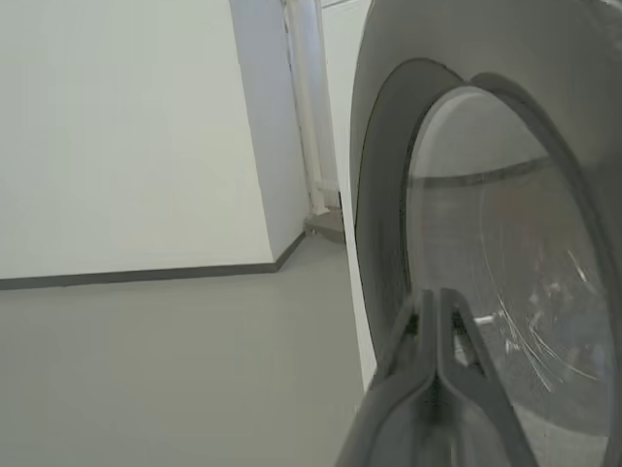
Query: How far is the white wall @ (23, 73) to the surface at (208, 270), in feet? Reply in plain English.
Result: Straight-line distance, the white wall @ (23, 73) to the surface at (208, 270): 2.6 feet.
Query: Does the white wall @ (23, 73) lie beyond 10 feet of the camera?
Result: No
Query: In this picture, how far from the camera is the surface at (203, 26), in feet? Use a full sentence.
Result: Along the camera's viewing axis, the surface at (203, 26) is 4.7 feet out.
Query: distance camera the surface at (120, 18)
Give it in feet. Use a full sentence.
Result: The camera sees the surface at (120, 18) at a depth of 4.9 feet.
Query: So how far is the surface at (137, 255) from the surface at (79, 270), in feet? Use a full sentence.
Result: In the real scene, the surface at (137, 255) and the surface at (79, 270) are separated by 0.7 feet, point to point.
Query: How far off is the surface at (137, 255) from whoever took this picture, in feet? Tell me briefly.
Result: The depth of the surface at (137, 255) is 5.7 feet.
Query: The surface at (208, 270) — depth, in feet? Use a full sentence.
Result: The estimated depth of the surface at (208, 270) from the camera is 5.6 feet.
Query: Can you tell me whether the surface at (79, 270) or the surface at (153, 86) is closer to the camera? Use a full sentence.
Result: Between the surface at (153, 86) and the surface at (79, 270), the nearer to the camera turns out to be the surface at (153, 86).
